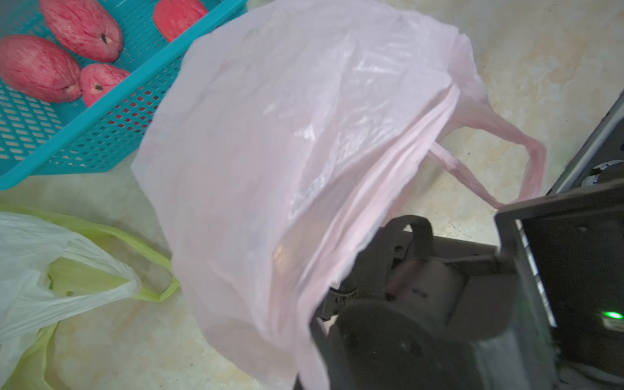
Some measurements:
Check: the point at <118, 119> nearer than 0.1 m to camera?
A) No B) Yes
A) No
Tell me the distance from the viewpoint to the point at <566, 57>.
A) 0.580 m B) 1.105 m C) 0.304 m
C) 0.304 m
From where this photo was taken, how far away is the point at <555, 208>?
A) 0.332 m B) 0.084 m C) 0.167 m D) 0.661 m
B) 0.084 m
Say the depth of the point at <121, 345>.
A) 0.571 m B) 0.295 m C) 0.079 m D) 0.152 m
B) 0.295 m
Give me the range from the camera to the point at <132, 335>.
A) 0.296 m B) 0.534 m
A) 0.296 m
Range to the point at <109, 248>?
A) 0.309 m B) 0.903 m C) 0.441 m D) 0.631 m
A) 0.309 m
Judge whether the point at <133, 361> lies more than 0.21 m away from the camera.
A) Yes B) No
A) Yes
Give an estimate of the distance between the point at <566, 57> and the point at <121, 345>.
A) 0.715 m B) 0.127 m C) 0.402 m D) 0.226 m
A) 0.715 m
